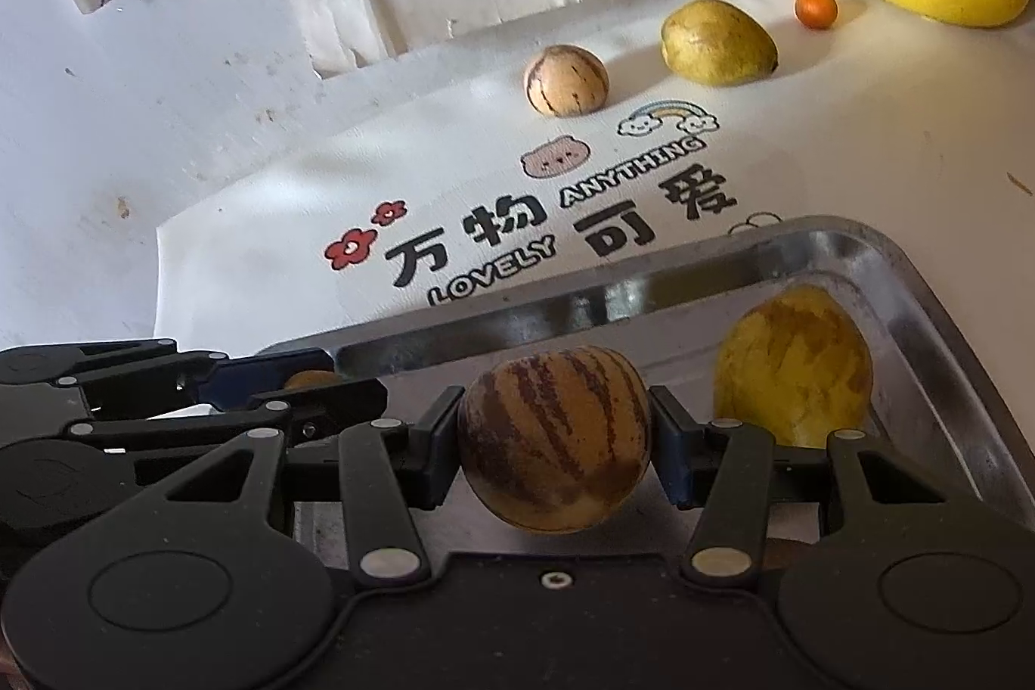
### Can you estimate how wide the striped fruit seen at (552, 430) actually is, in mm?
40 millimeters.

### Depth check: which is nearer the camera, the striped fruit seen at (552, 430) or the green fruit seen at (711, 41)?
The striped fruit.

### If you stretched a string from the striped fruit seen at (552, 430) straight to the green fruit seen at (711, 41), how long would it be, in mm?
268 millimeters.

